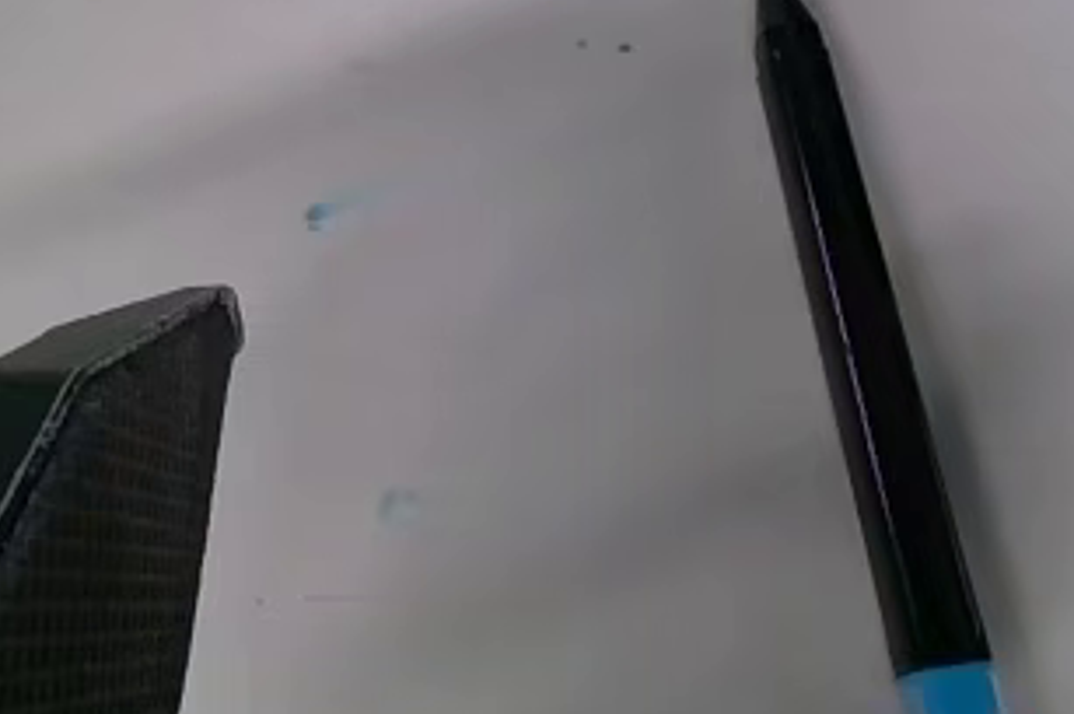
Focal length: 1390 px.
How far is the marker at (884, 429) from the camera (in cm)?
15.8
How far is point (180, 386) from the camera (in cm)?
9.1
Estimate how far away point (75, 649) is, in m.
0.07
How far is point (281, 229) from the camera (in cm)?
18.3
